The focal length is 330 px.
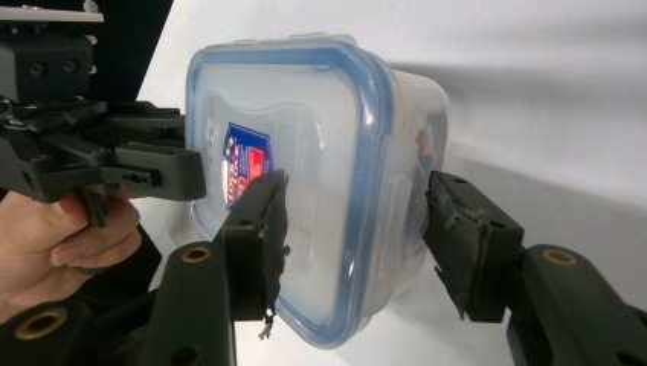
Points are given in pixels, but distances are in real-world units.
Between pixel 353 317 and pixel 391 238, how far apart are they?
21 millimetres

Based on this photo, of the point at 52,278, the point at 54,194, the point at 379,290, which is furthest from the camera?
the point at 52,278

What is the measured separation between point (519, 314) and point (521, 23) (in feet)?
0.369

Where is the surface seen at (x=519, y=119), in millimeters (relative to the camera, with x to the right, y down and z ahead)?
(71, -23, 119)

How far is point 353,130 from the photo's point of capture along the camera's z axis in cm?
7.2

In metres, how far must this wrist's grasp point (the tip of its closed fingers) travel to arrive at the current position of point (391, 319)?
0.058

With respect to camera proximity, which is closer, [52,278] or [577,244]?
[577,244]

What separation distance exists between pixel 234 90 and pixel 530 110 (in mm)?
107

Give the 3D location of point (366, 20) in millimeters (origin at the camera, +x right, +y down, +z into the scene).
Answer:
(25, -91, 185)

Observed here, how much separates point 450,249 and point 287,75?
0.062 m

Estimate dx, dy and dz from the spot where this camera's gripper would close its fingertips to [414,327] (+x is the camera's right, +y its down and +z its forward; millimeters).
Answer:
(27, 50, 16)

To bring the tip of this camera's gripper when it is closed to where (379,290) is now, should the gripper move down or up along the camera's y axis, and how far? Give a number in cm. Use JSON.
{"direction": "down", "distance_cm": 2.0}

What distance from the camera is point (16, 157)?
0.475 feet

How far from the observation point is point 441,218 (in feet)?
0.286

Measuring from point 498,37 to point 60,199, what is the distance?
207 mm

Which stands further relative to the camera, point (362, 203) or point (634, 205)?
point (634, 205)

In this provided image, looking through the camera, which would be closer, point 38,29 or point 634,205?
point 634,205

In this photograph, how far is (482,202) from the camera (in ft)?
0.258

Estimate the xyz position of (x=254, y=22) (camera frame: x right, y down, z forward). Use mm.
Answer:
(-58, -135, 277)

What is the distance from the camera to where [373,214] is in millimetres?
73

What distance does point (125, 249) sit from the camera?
224 millimetres

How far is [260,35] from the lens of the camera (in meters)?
0.265

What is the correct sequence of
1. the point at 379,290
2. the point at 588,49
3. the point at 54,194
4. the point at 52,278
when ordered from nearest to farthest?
1. the point at 379,290
2. the point at 588,49
3. the point at 54,194
4. the point at 52,278

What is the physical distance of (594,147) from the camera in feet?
0.337

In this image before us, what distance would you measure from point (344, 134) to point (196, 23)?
371 millimetres

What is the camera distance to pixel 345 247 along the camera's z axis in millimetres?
76

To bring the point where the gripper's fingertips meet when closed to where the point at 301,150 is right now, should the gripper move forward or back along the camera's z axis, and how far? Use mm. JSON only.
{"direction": "back", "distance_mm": 25}
